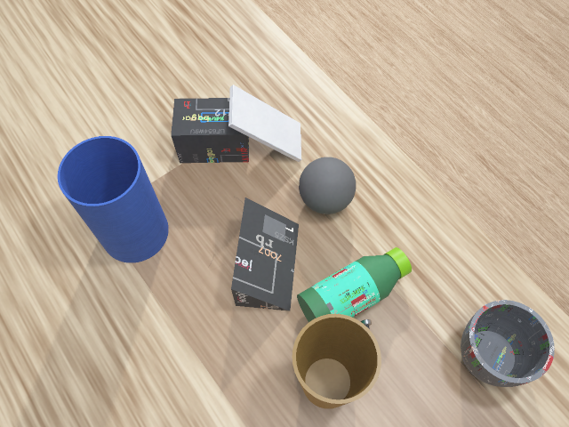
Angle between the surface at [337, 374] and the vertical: 90 deg
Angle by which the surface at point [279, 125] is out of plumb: 46 deg
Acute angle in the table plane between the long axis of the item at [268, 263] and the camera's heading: 6 deg
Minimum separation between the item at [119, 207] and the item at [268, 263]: 86 mm
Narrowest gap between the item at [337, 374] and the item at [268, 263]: 55 mm
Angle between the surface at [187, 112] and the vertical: 90 deg
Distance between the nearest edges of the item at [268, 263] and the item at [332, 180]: 23 mm
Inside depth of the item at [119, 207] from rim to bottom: 123 mm
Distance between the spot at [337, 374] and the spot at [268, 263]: 128 mm
